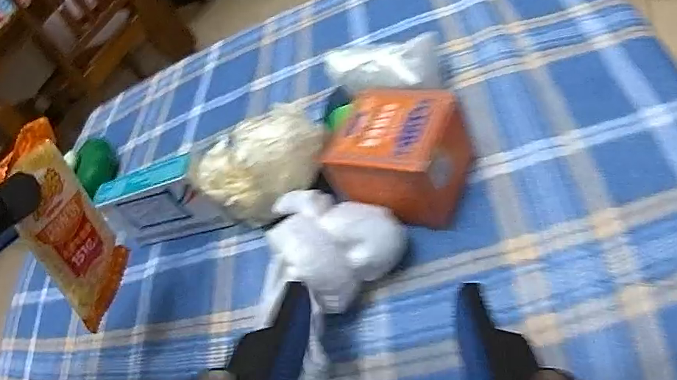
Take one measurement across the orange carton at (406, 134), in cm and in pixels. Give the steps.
True size ≈ 5.3 cm
Edges: (380, 205), (423, 90)
Apparent size = √((423 − 380)² + (205 − 90)²) = 123 px
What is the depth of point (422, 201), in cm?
18.5
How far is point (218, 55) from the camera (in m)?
0.414
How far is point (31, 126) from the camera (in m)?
0.166
